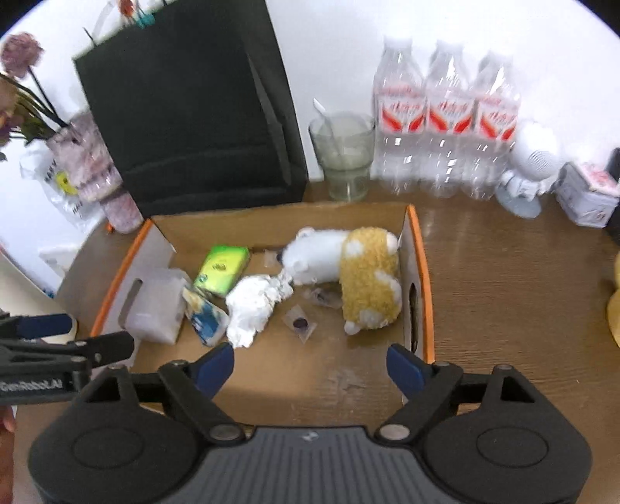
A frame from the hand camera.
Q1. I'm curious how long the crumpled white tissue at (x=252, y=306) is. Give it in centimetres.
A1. Roughly 8.2 cm.

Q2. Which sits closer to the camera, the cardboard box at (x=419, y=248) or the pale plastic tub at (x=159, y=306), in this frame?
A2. Closer: the cardboard box

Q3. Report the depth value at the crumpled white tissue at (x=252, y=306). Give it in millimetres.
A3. Close to 285 mm.

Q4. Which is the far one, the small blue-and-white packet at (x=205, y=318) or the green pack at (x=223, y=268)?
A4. Looks like the green pack.

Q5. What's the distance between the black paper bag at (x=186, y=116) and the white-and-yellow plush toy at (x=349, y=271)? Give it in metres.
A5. Straight line: 0.252 m.

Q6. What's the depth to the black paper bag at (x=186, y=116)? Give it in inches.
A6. That's 10.5 in.

